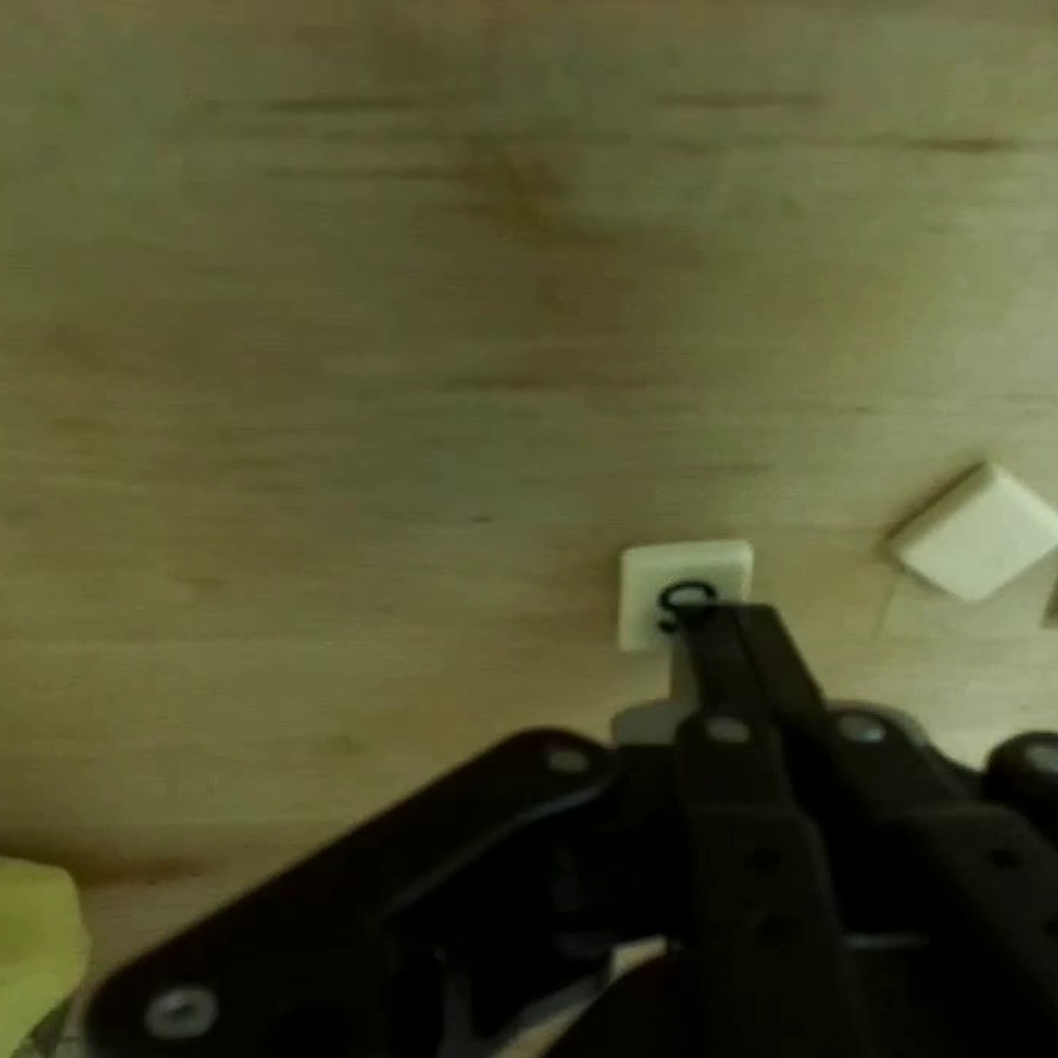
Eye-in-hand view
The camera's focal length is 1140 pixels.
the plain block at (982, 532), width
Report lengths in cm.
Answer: About 2.0 centimeters across.
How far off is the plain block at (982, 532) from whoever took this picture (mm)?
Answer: That's 164 millimeters.
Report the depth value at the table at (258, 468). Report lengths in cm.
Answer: Maybe 14.9 centimeters.
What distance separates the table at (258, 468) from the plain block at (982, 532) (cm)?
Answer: My estimate is 10.2 centimeters.
